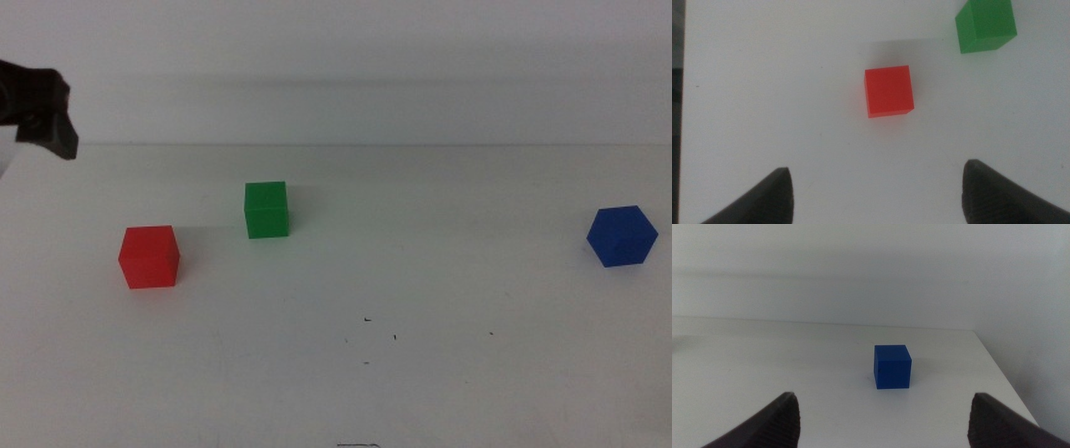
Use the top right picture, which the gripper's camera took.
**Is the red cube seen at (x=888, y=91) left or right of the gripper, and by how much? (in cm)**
right 1.5 cm

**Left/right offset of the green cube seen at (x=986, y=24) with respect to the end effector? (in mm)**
right 128 mm

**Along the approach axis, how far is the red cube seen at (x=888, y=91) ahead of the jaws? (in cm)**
about 19.2 cm

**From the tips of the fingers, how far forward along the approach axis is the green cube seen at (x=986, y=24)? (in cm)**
about 23.4 cm

